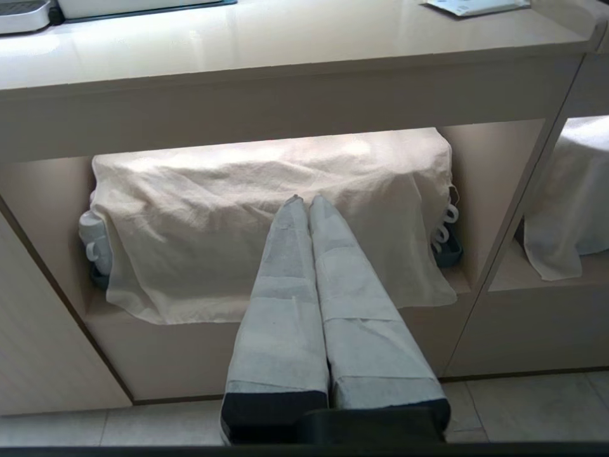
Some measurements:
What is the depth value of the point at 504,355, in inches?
41.8 in.
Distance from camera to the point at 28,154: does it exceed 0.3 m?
Yes.
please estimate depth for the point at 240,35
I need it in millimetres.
582 mm.
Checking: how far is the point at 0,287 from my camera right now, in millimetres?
694 mm.
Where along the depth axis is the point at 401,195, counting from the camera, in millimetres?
802 mm.
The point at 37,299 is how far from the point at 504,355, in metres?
1.067 m.
